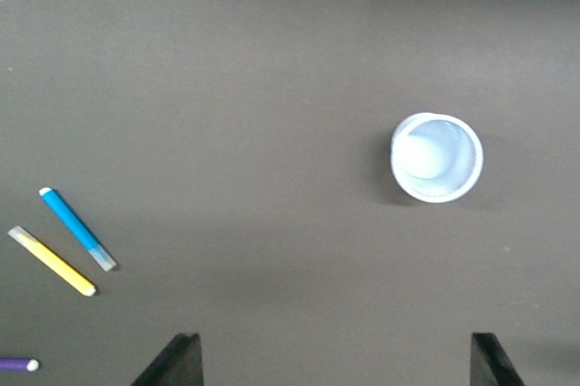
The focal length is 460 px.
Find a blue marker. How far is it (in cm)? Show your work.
Location: (51, 197)
Opposite edges: (43, 187), (111, 268)
Size in pixels = √((111 - 43)² + (268 - 187)²) = 106 px
Actual size ≈ 13.6 cm
Distance = focal length · actual size / size in pixels = 460 · 13.6 / 106 = 59.0 cm
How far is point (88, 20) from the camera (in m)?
0.562
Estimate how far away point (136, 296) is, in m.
0.622
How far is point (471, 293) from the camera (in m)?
0.596
